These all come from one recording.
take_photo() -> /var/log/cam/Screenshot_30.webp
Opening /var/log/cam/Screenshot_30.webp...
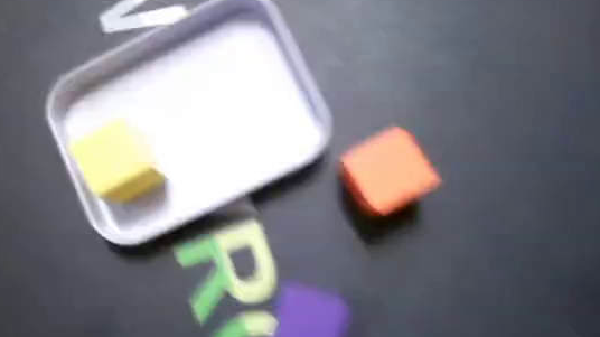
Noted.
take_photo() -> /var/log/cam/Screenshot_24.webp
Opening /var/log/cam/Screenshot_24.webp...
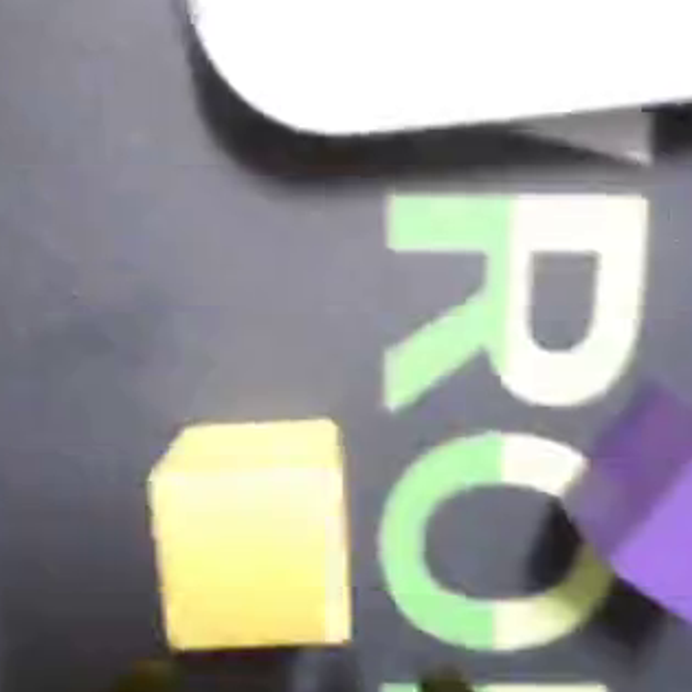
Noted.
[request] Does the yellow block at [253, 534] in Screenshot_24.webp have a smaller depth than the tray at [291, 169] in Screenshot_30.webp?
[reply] yes
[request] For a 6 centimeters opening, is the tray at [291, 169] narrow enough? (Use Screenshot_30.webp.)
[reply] no
